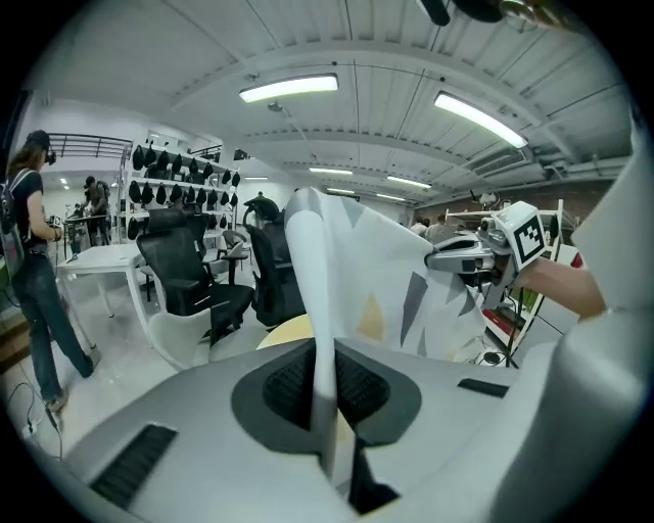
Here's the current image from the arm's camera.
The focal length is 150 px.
Estimate the distance from the camera to point <279, 320>. 97.3 centimetres.
What's nearer the camera in this picture, point <253, 319> or point <279, 283>? Point <279, 283>.
Need depth of point <417, 183> from the camera. 356.4 centimetres.
Who's closer to the camera, point <212, 291> or point <309, 140>? Point <212, 291>.
What's the camera depth reading for point <214, 341>? 68.5 centimetres.
If I drew a straight line from point <309, 140> to point <417, 183>, how long would it be? 301.4 centimetres.
Could you tell me how far apart point <214, 341> and point <212, 291> really are? 58.3 centimetres.
